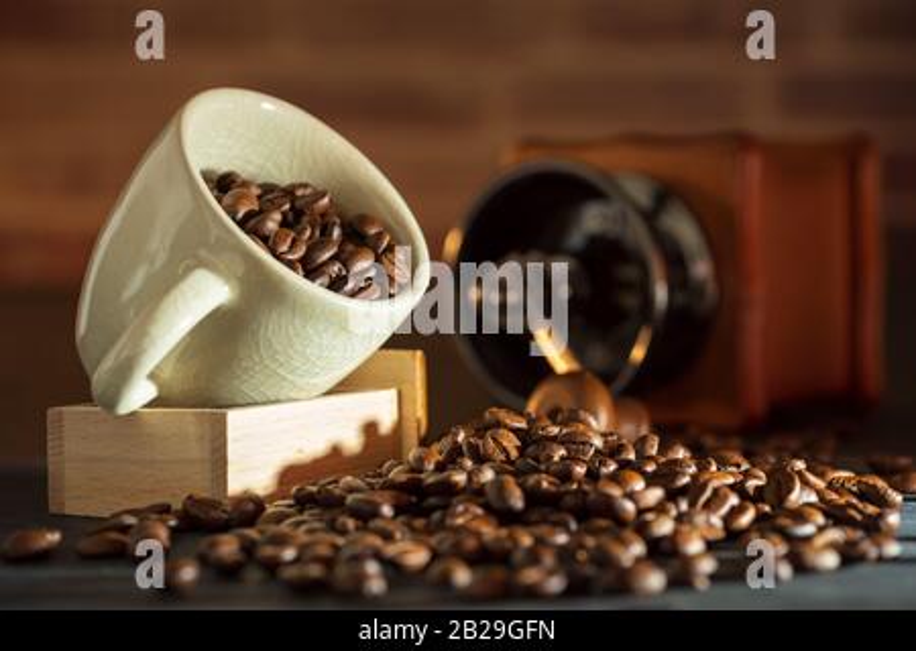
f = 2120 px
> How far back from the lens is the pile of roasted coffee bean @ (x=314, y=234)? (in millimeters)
552 millimeters.
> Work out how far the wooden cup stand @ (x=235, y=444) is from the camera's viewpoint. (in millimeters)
520 millimeters.
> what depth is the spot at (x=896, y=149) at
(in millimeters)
927 millimeters.
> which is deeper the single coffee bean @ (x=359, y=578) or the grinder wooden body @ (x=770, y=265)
The grinder wooden body.
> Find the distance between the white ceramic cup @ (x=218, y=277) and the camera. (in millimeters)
516 millimeters.
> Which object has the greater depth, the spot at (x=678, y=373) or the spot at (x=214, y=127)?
The spot at (x=678, y=373).
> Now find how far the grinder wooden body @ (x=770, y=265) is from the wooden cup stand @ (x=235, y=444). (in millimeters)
261 millimeters.
